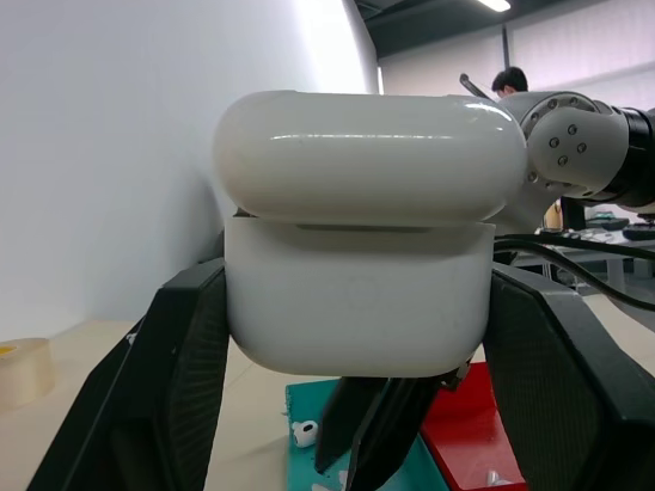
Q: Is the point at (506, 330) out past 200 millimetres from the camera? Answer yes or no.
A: No
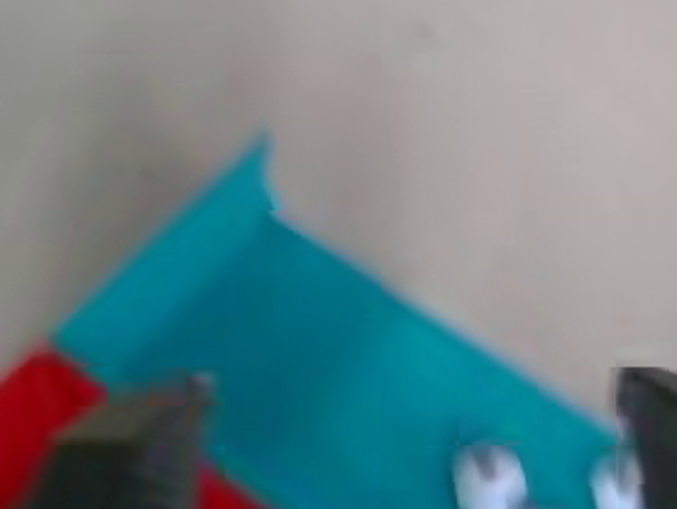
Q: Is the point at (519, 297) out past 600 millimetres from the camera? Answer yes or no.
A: No
